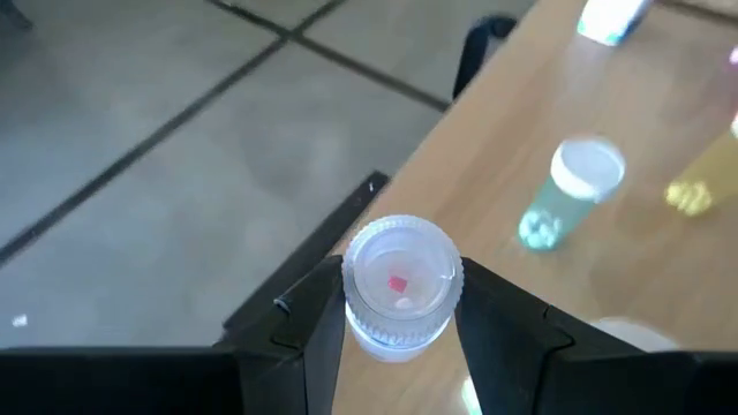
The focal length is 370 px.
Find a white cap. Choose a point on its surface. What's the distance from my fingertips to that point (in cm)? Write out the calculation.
Where the fingertips would meet: at (406, 276), depth ≈ 11.0 cm
White cap: at (588, 163), depth ≈ 14.9 cm
Ahead = object depth − fingertip depth = 14.9 − 11.0 = 3.9 cm
Right of the fingertips ≈ 7.7 cm
Down from the fingertips ≈ -3.8 cm
Distance = √(ahead² + right² + down²) = √(3.9² + 7.7² + (-3.8)²) = 9.4 cm
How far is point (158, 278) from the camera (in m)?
1.260
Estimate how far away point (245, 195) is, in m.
1.419
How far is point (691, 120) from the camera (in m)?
0.240
